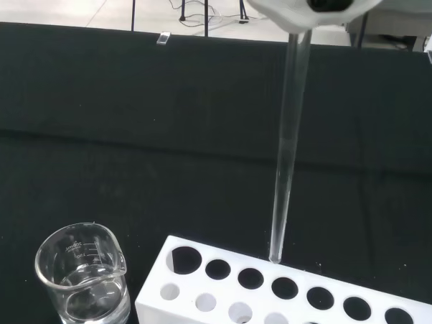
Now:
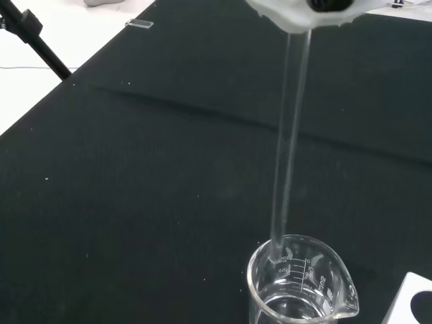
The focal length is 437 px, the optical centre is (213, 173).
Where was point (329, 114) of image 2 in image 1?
[141, 124]
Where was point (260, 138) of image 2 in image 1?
[80, 152]
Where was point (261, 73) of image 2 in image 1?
[82, 96]
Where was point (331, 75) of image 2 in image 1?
[144, 91]
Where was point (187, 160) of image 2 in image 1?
[11, 182]
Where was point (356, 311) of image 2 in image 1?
[124, 270]
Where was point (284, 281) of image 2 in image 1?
[87, 265]
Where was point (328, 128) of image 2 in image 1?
[140, 137]
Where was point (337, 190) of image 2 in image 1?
[145, 186]
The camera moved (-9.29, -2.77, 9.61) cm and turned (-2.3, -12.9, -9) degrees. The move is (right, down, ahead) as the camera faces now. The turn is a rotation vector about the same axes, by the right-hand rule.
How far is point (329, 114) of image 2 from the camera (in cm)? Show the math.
Same point in image 1: (141, 124)
Lens distortion: small
With the camera's turn undone = (141, 124) rotated by (2.3, 12.9, 9) degrees = (249, 104)
Shift in x = 249 - 329 = -80 px
Pixels from centre = 249 - 213 = 36 px
Depth = (focal length * move right - pixels from centre * move ahead) / shift = (437 * (-9.29) - 36 * 9.61) / (-80) = (-4059.73 - 345.96) / (-80) = -4405.69 / (-80) = 55.1 cm
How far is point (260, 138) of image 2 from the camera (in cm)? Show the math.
Same point in image 1: (80, 152)
Lens distortion: small
With the camera's turn undone = (80, 152) rotated by (2.3, 12.9, 9) degrees = (188, 123)
Shift in x = 188 - 260 = -72 px
Pixels from centre = 188 - 213 = -25 px
Depth = (focal length * move right - pixels from centre * move ahead) / shift = (437 * (-9.29) - (-25) * 9.61) / (-72) = (-4059.73 - (-240.25)) / (-72) = -3819.48 / (-72) = 53.0 cm
